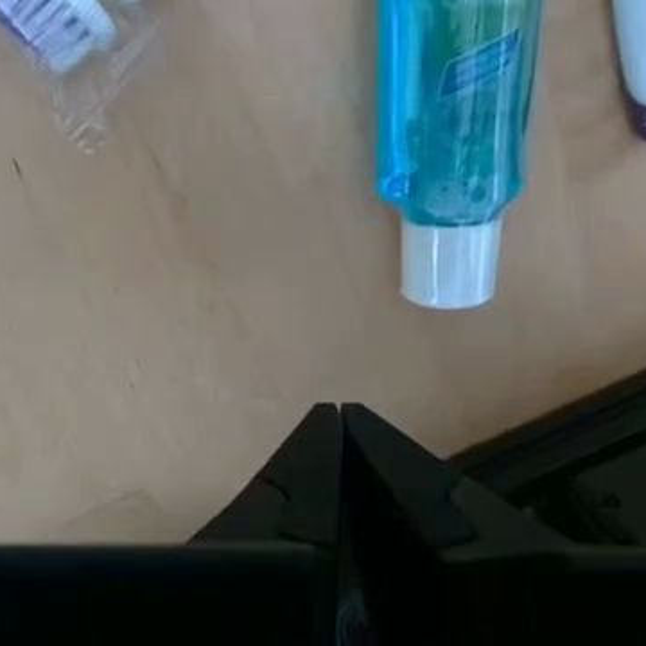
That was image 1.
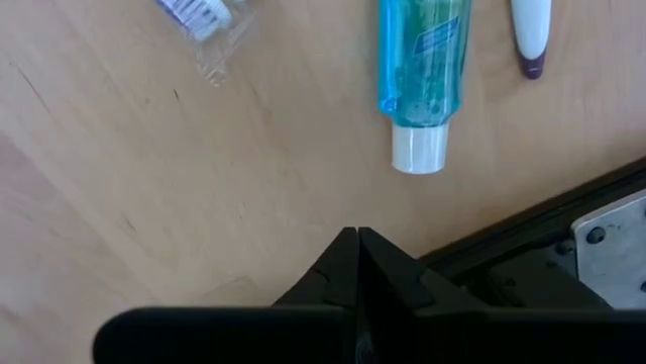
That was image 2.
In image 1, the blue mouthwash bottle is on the right.
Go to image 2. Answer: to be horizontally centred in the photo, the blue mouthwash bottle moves left.
